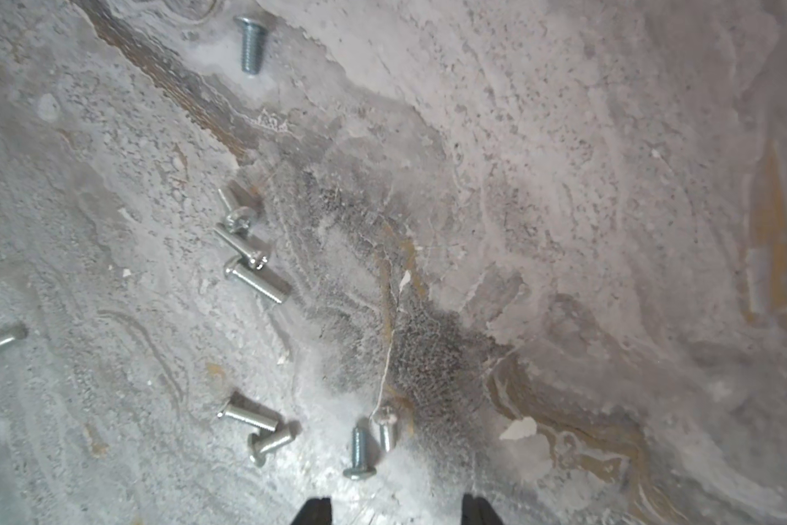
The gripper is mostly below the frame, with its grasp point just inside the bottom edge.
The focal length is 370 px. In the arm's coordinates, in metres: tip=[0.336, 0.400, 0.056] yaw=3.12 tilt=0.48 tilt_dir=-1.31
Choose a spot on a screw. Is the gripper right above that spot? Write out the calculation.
Screw: at (253, 29)
Spot straight below the gripper: (417, 456)
Error right in the image ≈ -0.057 m
Error up in the image ≈ 0.142 m
Image right, in the arm's axes = (cos(yaw), sin(yaw)) = (cos(3.12), sin(3.12)) = (-1.000, 0.022)
Image up, in the arm's axes = (-sin(yaw), cos(yaw)) = (-0.022, -1.000)
Move = error right × image right + error up × image up = -0.057 × (-1.000, 0.022) + 0.142 × (-0.022, -1.000) = (0.054, -0.143) m
New position = tip + move = (0.336, 0.400) + (0.054, -0.143) = (0.390, 0.257) m
Length of the move = √(0.054² + (-0.143)²) = 0.153 m
Lined up (within 0.02 m)? 0.153 ≥ 0.02, so no
